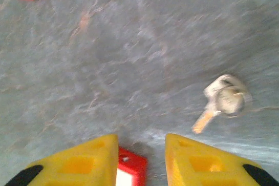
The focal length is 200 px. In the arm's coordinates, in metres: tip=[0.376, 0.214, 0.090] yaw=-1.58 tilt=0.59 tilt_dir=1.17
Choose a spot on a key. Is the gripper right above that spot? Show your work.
Key: at (220, 99)
Spot straight below the gripper: (191, 95)
Error right in the picture ≈ 0.021 m
Error up in the picture ≈ 0.000 m
Picture right, in the arm's axes = (cos(yaw), sin(yaw)) = (cos(-1.58), sin(-1.58)) = (-0.009, -1.000)
Picture up, in the arm's axes = (-sin(yaw), cos(yaw)) = (1.000, -0.009)
Move = error right × picture right + error up × picture up = 0.021 × (-0.009, -1.000) + 0.000 × (1.000, -0.009) = (0.000, -0.021) m
New position = tip + move = (0.376, 0.214) + (0.000, -0.021) = (0.376, 0.193) m
Length of the move = √(0.000² + (-0.021)²) = 0.021 m
Lined up (within 0.02 m)? 0.021 ≥ 0.02, so no
